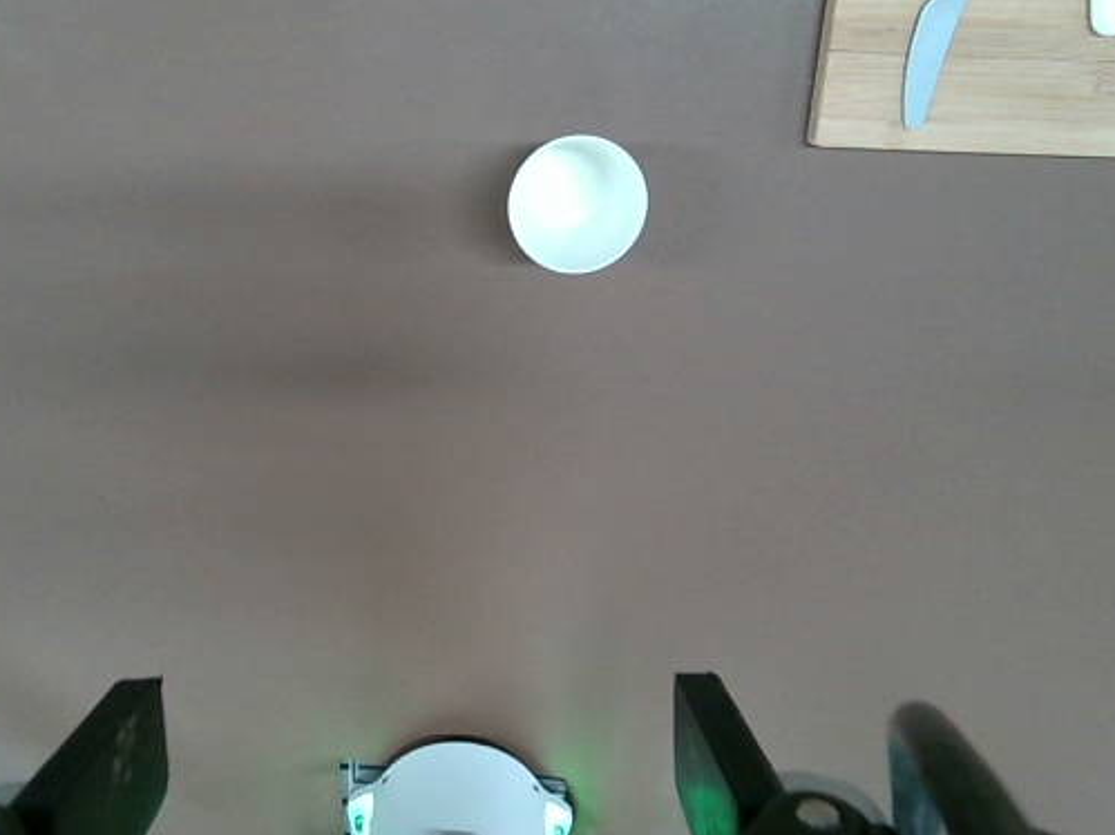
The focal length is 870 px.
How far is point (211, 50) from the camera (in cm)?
53.2
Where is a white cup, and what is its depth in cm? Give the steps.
Location: (577, 202)
Edge pixels: (547, 143), (608, 265)
Span in pixels = √((608 − 547)² + (265 − 143)²) = 136 px
Real span ≈ 8.3 cm
Distance = focal length × real span / span in pixels = 870 × 8.3 / 136 = 53.1 cm
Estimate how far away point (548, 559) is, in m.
0.646
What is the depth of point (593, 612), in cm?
66.1
